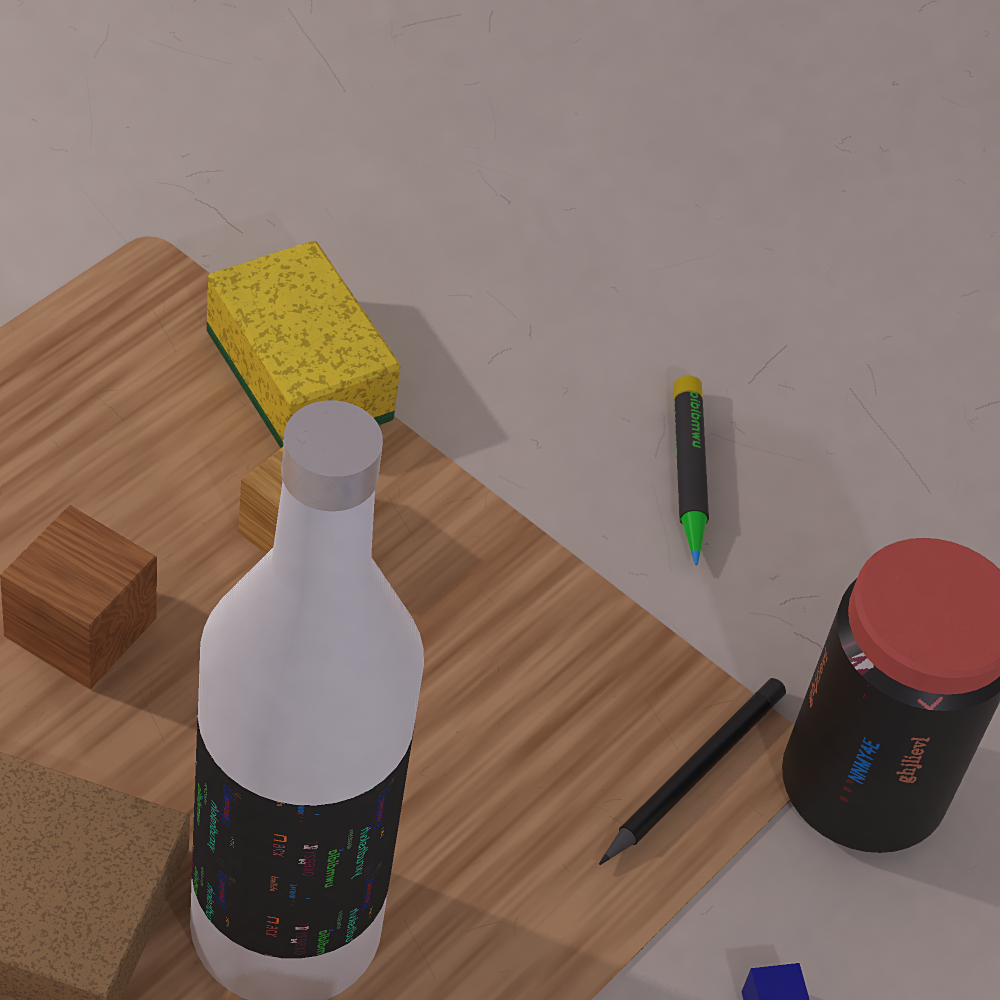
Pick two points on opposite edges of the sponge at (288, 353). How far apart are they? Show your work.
Actual size ≈ 6.6 cm
Opposite edges: (240, 384), (361, 308)
Apparent size = √((361 - 240)² + (384 - 308)²) = 143 px
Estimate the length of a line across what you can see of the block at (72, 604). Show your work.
Actual size ≈ 6.2 cm
Opposite edges: (40, 657), (117, 533)
Apparent size = √((117 - 40)² + (657 - 533)²) = 146 px
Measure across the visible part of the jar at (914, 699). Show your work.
Actual size ≈ 7.1 cm
Opposite edges: (817, 663), (987, 727)
Apparent size = √((987 - 817)² + (727 - 663)²) = 182 px
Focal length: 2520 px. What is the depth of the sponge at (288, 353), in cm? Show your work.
Depth = focal length × actual size / apparent size = 2520 × 6.6 / 143 = 116.3 cm
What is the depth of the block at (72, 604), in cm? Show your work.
Depth = focal length × actual size / apparent size = 2520 × 6.2 / 146 = 107.0 cm
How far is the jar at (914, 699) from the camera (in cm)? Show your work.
Depth = focal length × actual size / apparent size = 2520 × 7.1 / 182 = 98.3 cm
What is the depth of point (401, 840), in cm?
102.8
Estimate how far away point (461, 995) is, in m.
0.988
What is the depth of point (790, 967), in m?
0.992
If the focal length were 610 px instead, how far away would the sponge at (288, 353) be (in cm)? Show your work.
Depth = focal length × actual size / apparent size = 610 × 6.6 / 143 = 28.2 cm
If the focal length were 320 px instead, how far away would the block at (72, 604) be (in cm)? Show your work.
Depth = focal length × actual size / apparent size = 320 × 6.2 / 146 = 13.6 cm
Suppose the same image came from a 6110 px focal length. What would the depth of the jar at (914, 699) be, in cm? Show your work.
Depth = focal length × actual size / apparent size = 6110 × 7.1 / 182 = 238.4 cm
